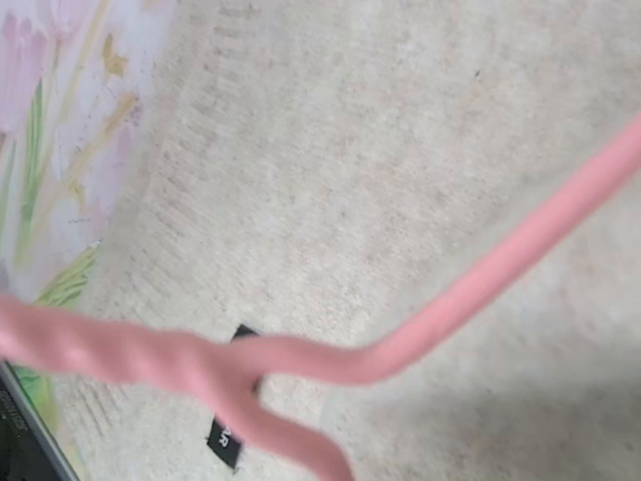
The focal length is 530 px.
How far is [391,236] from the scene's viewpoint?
0.164 meters

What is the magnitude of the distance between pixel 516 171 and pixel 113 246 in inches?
8.12

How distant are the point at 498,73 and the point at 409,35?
0.113 feet

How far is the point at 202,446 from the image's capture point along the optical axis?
211mm

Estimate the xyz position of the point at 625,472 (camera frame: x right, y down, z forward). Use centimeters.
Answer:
(6.5, 4.6, 11.1)

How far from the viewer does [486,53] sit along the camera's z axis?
5.87 inches

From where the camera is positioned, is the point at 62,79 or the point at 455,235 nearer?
the point at 455,235

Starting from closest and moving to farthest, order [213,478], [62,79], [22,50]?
[213,478], [62,79], [22,50]

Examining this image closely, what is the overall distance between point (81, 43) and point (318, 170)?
0.273m

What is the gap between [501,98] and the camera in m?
0.145

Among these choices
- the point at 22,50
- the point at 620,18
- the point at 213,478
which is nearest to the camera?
the point at 620,18

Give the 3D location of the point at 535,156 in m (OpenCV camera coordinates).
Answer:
(0.057, -0.021, 0.137)

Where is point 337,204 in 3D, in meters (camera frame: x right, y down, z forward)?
(0.006, -0.012, 0.179)

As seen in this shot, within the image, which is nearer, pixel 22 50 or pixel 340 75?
pixel 340 75

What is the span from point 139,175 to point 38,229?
0.569ft

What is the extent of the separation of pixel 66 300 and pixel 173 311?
159 mm

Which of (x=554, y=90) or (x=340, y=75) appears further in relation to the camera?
(x=340, y=75)

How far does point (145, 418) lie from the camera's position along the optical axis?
0.234 m

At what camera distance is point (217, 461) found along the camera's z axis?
0.205 meters

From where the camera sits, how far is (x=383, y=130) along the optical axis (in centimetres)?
16.9

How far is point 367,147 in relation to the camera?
0.566 ft

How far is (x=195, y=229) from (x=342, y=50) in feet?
0.310

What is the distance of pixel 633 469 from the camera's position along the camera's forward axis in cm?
11.0
